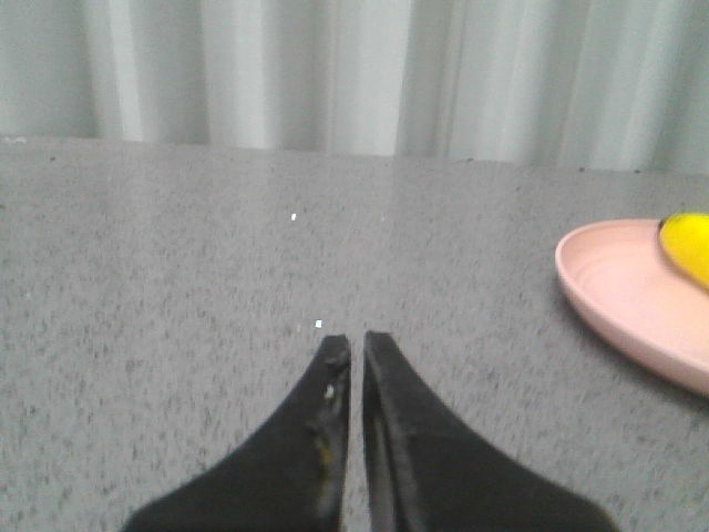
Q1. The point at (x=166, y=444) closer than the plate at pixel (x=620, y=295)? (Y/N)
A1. Y

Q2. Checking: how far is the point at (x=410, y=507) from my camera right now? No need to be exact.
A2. Approximately 5 centimetres

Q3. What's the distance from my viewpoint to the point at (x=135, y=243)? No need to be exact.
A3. Approximately 39 centimetres

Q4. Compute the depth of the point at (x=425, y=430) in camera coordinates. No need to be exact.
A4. Approximately 7 centimetres

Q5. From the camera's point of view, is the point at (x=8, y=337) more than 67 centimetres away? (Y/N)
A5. N

